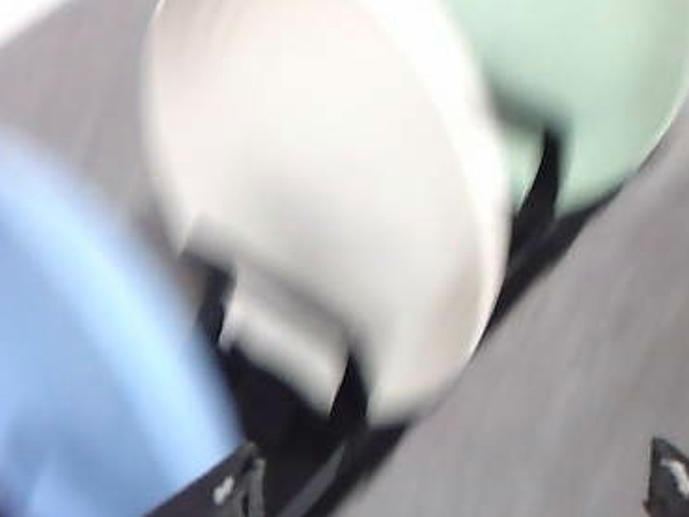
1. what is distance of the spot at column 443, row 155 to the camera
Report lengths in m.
0.308 m
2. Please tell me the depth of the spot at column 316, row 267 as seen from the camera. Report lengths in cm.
38.0 cm
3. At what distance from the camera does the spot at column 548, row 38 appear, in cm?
43.4 cm
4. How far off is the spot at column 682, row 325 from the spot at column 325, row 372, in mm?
173 mm
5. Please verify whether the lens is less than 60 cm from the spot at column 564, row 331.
Yes
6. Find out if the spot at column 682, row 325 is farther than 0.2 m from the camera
Yes
